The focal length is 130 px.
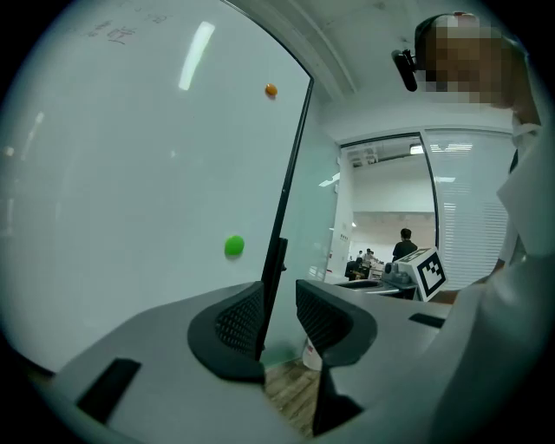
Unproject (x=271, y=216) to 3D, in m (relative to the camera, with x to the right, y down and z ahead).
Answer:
(-0.010, -0.004, 0.246)

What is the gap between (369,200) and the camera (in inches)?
83.30

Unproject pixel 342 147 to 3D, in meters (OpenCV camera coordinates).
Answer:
(0.777, -0.838, 1.350)

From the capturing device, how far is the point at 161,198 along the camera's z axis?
122 millimetres

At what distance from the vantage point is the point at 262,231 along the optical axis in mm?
231

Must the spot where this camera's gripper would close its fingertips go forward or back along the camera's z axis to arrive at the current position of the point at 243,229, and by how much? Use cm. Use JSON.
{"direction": "forward", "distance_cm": 9.4}

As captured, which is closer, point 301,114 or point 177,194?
point 177,194

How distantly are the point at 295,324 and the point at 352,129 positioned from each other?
214.2 centimetres

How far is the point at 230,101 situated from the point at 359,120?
1.698 meters

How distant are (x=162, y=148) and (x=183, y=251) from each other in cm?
13.0

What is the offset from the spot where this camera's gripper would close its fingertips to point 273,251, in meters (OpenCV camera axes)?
(-0.015, 0.012, 0.141)

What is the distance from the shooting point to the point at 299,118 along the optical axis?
299 millimetres

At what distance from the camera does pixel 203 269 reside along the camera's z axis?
0.521ft

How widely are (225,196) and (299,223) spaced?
0.895 meters

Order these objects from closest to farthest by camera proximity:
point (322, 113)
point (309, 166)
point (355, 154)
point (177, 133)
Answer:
point (177, 133) → point (309, 166) → point (322, 113) → point (355, 154)

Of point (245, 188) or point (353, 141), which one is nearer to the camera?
point (245, 188)

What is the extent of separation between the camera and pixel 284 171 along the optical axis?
0.266 metres

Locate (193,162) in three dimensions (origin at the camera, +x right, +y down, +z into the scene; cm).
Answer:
(-10.8, -7.3, 14.6)

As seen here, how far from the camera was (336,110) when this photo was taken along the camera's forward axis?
4.603 feet

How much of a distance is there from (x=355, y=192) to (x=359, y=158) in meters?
0.656

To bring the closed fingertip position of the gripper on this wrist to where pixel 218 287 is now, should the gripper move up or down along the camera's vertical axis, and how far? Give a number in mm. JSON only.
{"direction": "down", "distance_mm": 50}

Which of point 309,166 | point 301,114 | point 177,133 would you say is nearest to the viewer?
point 177,133

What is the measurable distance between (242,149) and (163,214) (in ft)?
0.490

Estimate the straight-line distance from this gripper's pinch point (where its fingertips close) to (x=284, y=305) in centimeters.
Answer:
107.5

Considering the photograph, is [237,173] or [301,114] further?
[301,114]

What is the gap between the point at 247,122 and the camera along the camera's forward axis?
197 mm

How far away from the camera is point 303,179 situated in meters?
1.056
